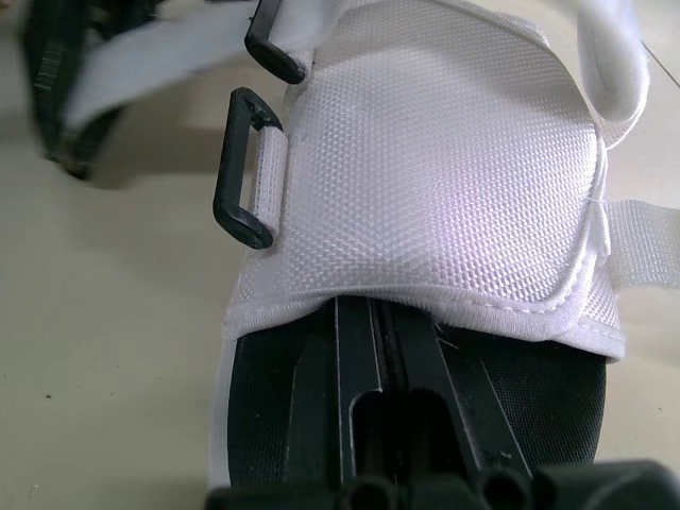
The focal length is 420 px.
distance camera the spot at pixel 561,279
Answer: Roughly 3.4 inches
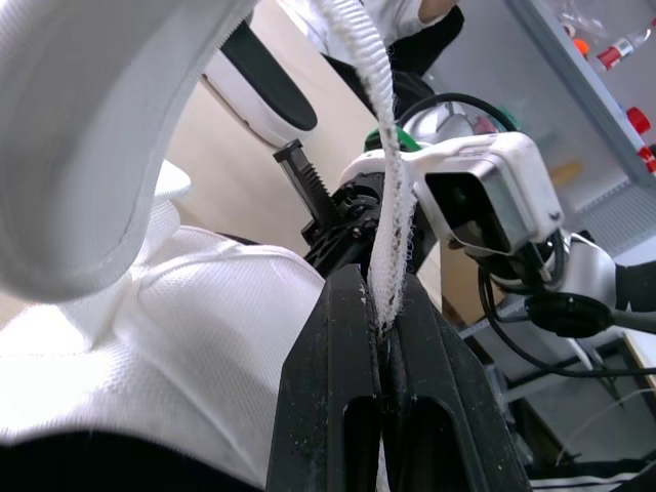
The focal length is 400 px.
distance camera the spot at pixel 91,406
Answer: Roughly 3.3 inches
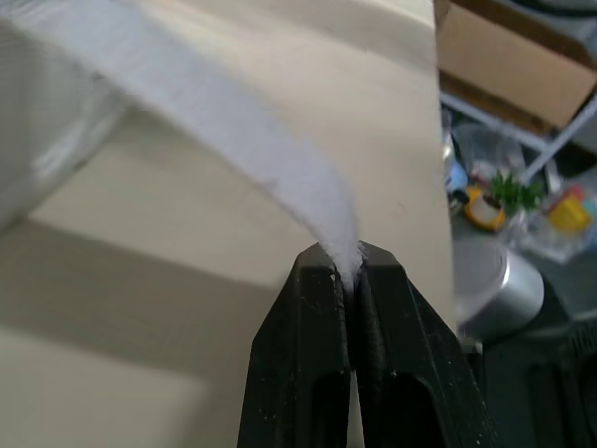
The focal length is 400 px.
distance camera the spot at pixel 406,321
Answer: Roughly 2.6 inches
